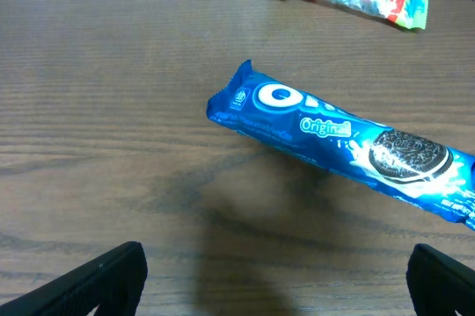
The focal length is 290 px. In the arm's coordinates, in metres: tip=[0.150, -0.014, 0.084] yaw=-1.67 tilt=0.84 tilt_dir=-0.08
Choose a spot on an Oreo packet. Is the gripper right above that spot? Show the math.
Oreo packet: at (417, 170)
Going straight down, the gripper lands at: (274, 267)
Error right in the image ≈ 0.083 m
Error up in the image ≈ 0.052 m
Image right, in the arm's axes = (cos(yaw), sin(yaw)) = (cos(-1.67), sin(-1.67)) = (-0.099, -0.995)
Image up, in the arm's axes = (-sin(yaw), cos(yaw)) = (0.995, -0.099)
Move = error right * image right + error up * image up = 0.083 * (-0.099, -0.995) + 0.052 * (0.995, -0.099) = (0.044, -0.088) m
Target = tip + move = (0.150, -0.014) + (0.044, -0.088) = (0.194, -0.102) m
Distance to move = sqrt(0.044^2 + (-0.088)^2) = 0.098 m
Lined up (within 0.02 m)? 0.098 >= 0.02, so no
